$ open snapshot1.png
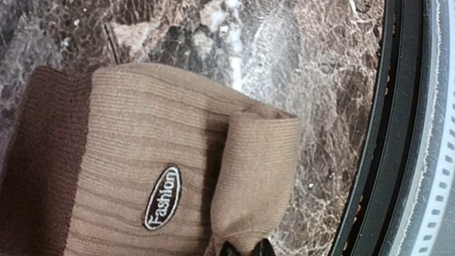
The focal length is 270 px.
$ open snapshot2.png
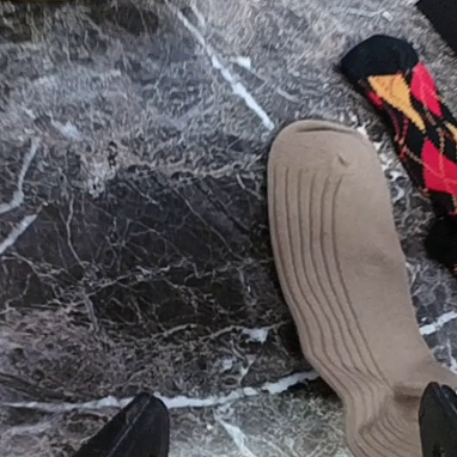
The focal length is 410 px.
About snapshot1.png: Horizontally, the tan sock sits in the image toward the left.
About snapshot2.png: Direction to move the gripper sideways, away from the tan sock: left.
